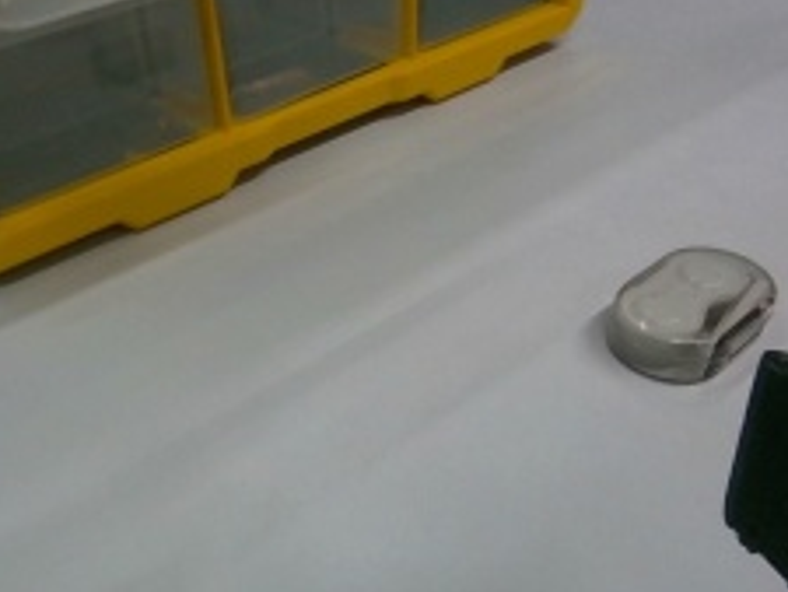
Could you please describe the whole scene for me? A pale, smooth surface fills most of the view, with part of a yellow-framed object with greyish see-through panels at the upper left. A small, rounded, translucent grey object rests on the right, and a dark piece, possibly part of the gripper, shows at the right edge.
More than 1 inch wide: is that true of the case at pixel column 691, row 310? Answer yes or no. Yes.
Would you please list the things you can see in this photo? I can see a yellow-framed object with see-through panels, a small rounded translucent grey object, and a dark piece at the edge, all over a pale surface.
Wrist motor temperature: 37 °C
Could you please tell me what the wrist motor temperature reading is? The wrist motor temperature reading is 37 °C.
